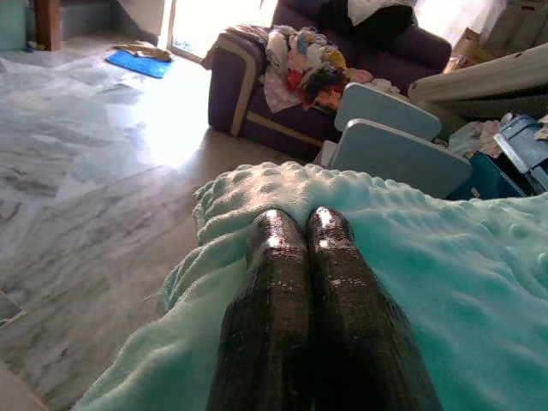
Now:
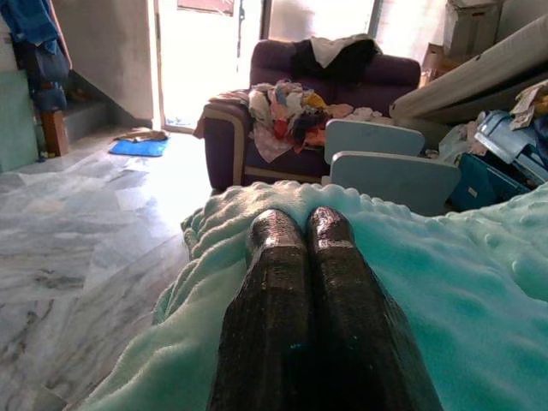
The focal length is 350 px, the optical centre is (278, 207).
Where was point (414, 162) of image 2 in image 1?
[428, 147]
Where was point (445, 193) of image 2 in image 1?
[452, 186]
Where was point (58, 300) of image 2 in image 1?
[26, 204]
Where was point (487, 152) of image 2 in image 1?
[500, 156]
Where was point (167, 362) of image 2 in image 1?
on the gripper
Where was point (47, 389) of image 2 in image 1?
[2, 292]
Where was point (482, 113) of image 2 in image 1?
[508, 114]
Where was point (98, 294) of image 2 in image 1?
[70, 208]
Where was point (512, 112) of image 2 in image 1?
[541, 121]
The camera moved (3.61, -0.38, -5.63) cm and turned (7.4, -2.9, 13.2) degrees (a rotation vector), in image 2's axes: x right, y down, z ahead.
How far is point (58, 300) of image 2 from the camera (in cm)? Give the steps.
Match in image 1: (26, 204)
Lens distortion: small
Without the rotation = (26, 204) rotated by (-7.4, 2.9, -13.2) degrees = (59, 303)
Disparity in y = 303 - 300 = 3 px, too small to triangulate
Depth by eye ~ 118.7 cm
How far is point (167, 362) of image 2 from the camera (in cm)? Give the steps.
Match in image 1: it moves with the camera, so can't triangulate
Depth by eye ~ 7.9 cm
